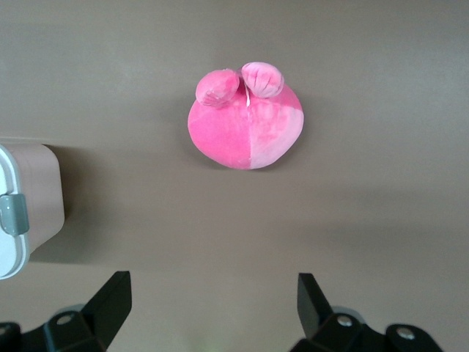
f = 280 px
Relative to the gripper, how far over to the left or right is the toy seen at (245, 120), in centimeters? 2.5 cm right.
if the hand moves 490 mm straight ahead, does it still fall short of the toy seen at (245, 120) No.
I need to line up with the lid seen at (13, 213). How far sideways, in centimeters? 32.7 cm left.
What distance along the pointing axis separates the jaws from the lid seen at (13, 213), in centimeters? About 26.7 cm.
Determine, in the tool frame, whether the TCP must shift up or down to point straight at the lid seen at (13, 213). Down.
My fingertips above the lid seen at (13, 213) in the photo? No.
